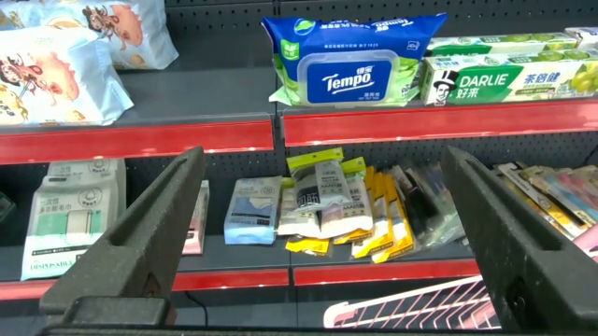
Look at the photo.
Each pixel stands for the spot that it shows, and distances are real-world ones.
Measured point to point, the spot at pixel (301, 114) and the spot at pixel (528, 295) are 34 centimetres apart.
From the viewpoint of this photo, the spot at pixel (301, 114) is 40 centimetres away.
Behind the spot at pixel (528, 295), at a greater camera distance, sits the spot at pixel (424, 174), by 72 centimetres.
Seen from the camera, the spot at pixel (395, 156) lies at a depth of 83 centimetres.
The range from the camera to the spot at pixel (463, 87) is 38 centimetres.
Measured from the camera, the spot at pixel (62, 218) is 72 centimetres away.
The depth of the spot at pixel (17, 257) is 75 centimetres.
